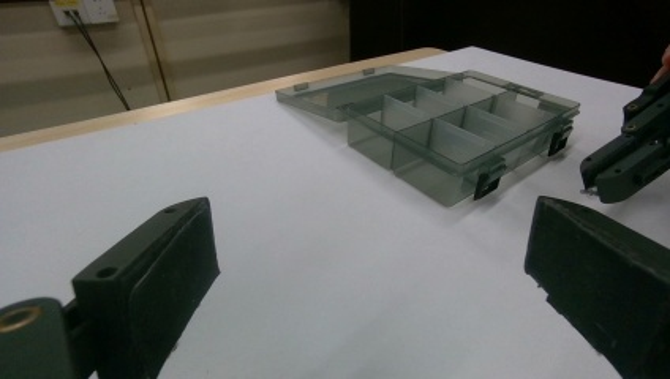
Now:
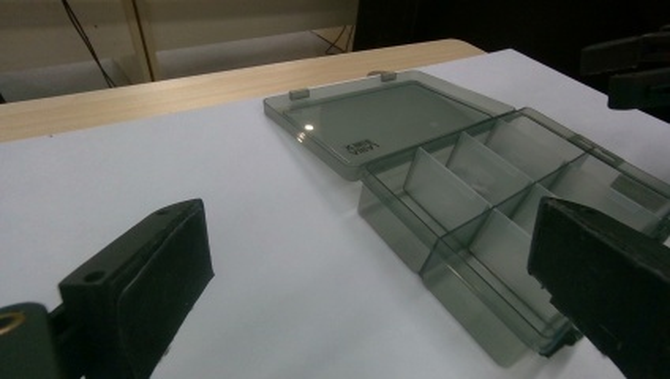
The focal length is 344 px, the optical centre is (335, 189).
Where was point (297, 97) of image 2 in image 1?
[300, 88]
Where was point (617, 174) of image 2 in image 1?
[538, 101]
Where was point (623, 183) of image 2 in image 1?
[544, 106]
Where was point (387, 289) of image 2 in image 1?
[370, 179]
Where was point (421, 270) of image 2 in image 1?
[391, 164]
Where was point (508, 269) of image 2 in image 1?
[452, 158]
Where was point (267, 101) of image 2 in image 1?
[279, 91]
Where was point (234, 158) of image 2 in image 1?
[259, 125]
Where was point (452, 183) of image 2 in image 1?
[409, 112]
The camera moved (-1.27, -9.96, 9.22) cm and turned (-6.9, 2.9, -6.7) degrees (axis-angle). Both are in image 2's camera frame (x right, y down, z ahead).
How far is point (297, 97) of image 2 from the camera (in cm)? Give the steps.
Match in image 1: (300, 88)
Lens distortion: small
Corrected for the turn = (300, 88) rotated by (6.9, -2.9, 6.7) degrees = (296, 36)
Shift in y = 36 - 97 = -61 px
Pixels from centre = 36 - 189 = -153 px
Depth = (focal length * move down - pixels from centre * move ahead) / shift = (344 * (-9.96) - (-153) * 9.22) / (-61) = (-3426.24 - (-1410.66)) / (-61) = -2015.58 / (-61) = 33.0 cm
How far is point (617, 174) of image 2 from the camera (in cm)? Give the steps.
Match in image 1: (538, 101)
Lens distortion: small
Corrected for the turn = (538, 101) rotated by (6.9, -2.9, 6.7) degrees = (533, 83)
Shift in y = 83 - 174 = -91 px
Pixels from centre = 83 - 189 = -106 px
Depth = (focal length * move down - pixels from centre * move ahead) / shift = (344 * (-9.96) - (-106) * 9.22) / (-91) = (-3426.24 - (-977.32)) / (-91) = -2448.92 / (-91) = 26.9 cm
